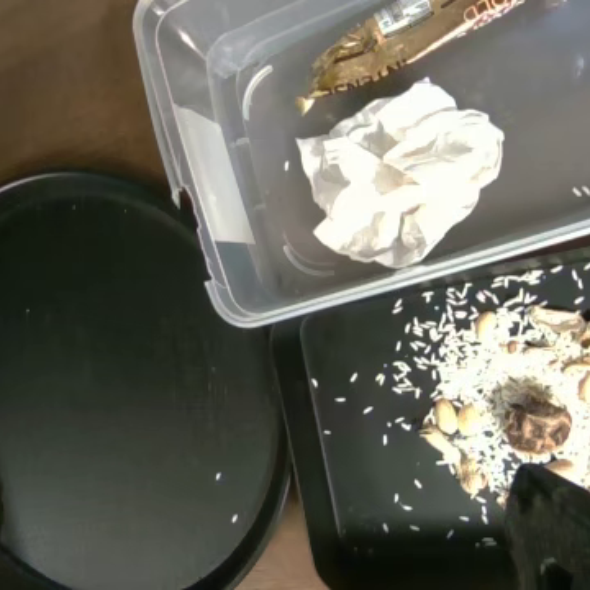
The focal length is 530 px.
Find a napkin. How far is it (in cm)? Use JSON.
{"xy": [403, 171], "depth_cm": 29.7}
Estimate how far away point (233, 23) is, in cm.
34.8
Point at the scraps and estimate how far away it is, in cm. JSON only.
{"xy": [551, 412], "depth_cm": 30.8}
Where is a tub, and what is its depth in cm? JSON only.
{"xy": [208, 182], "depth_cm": 29.7}
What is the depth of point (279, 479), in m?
0.368
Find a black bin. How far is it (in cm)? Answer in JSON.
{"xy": [338, 494], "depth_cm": 36.1}
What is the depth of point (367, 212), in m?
0.310
